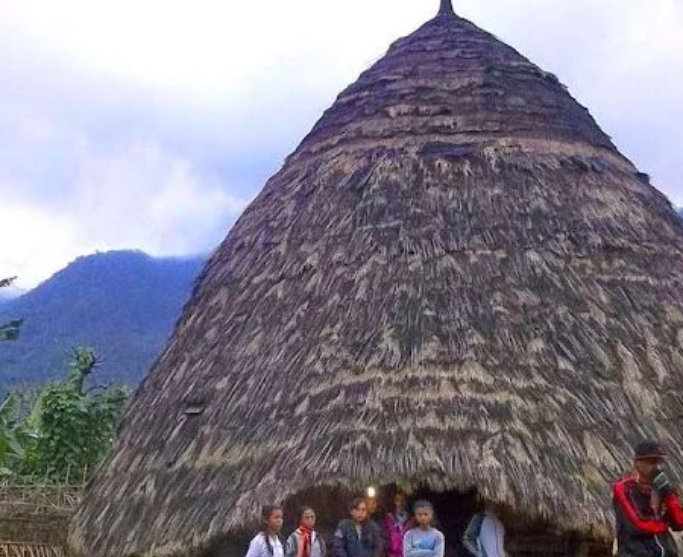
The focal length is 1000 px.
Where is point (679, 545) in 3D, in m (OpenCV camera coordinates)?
(2.65, 2.09, 7.68)

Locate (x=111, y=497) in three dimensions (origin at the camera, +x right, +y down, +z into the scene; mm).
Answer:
(-2391, 2273, 10328)

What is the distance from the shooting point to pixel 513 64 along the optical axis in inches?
491

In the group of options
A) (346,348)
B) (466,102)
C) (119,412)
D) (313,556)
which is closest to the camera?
(313,556)

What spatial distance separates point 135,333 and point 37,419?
4522cm

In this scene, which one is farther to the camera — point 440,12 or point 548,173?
point 440,12

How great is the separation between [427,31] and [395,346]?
5.80 m

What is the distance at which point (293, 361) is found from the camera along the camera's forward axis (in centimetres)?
936

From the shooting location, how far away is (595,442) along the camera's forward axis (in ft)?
27.2

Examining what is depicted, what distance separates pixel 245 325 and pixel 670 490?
229 inches

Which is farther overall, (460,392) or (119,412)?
(119,412)

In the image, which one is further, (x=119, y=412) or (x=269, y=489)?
(x=119, y=412)

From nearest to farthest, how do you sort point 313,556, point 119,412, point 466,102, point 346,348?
point 313,556 < point 346,348 < point 466,102 < point 119,412

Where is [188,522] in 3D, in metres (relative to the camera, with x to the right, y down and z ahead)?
(-1.34, 2.15, 8.72)

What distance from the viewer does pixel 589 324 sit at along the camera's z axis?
929cm

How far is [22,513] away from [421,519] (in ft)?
33.8

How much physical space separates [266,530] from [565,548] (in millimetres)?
2991

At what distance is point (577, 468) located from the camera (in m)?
8.07

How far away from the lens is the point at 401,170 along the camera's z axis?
35.7ft

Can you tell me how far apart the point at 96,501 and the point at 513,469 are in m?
4.96

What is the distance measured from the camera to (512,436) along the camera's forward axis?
26.8 feet

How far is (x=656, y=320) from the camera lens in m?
9.55

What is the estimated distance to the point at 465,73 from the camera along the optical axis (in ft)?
39.6
